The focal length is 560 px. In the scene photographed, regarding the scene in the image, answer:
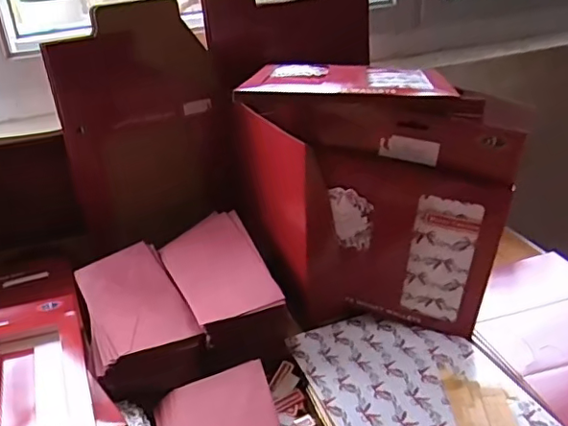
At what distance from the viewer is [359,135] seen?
55.4cm

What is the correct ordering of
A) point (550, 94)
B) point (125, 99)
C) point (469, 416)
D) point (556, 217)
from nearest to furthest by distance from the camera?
1. point (469, 416)
2. point (125, 99)
3. point (550, 94)
4. point (556, 217)

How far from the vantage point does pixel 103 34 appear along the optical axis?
2.134ft

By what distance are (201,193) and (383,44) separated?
1.265 feet

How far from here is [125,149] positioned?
708 millimetres

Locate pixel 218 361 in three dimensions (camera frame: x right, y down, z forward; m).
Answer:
(-0.068, 0.153, 0.578)

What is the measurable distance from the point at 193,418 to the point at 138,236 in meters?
0.29

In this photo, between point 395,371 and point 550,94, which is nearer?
point 395,371

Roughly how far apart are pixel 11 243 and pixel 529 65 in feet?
2.67

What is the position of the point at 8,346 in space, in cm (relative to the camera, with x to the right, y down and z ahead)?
(-27.9, 13.5, 55.3)

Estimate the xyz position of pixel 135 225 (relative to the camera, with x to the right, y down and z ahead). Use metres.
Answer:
(-0.196, 0.017, 0.732)

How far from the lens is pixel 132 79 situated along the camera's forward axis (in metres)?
0.69

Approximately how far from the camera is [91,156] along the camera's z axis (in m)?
0.70

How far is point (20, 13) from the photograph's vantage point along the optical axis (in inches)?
40.50

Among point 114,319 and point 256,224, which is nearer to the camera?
point 114,319

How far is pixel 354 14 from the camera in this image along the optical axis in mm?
762

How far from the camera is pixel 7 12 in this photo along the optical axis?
30.49 inches

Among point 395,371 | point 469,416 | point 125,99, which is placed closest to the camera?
point 469,416

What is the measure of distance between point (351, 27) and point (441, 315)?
1.316 feet

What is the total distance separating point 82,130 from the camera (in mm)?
689

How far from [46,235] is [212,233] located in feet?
0.87

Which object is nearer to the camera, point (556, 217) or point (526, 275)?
point (526, 275)

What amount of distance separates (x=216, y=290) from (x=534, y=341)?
391 mm
